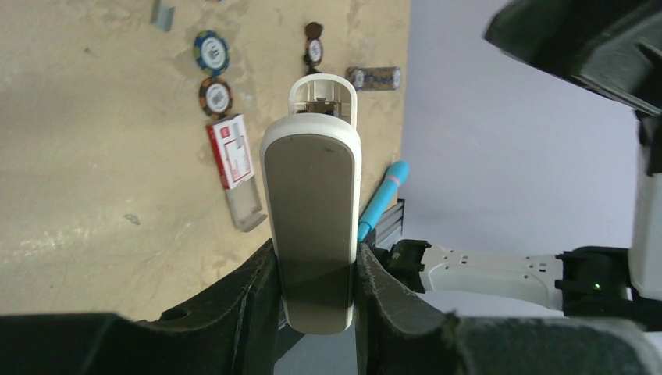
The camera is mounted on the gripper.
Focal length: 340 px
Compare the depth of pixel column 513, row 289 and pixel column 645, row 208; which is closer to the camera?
Pixel column 645, row 208.
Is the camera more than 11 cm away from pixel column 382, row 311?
No.
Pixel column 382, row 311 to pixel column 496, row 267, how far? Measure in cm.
49.0 cm.
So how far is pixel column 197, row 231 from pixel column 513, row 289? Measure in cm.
43.2 cm.
